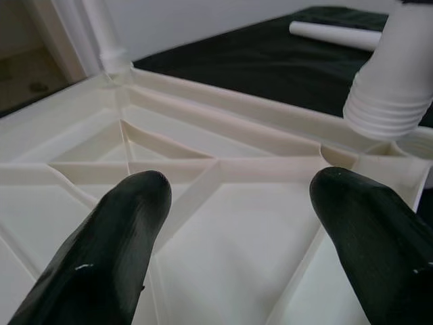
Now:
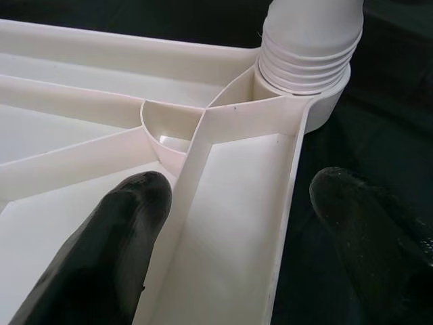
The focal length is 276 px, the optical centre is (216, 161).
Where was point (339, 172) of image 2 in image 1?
on the gripper
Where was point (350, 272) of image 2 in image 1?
on the gripper
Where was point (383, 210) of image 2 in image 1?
on the gripper
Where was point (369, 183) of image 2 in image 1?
on the gripper
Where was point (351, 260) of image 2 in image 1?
on the gripper
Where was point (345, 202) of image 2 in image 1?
on the gripper
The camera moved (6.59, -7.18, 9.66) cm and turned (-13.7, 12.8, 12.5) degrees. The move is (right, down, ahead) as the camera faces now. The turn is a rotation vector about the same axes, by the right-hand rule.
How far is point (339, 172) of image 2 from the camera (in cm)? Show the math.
Match in image 1: it moves with the camera, so can't triangulate
Estimated depth ≈ 8.8 cm
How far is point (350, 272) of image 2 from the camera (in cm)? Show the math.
Match in image 1: it moves with the camera, so can't triangulate
Estimated depth ≈ 7.8 cm
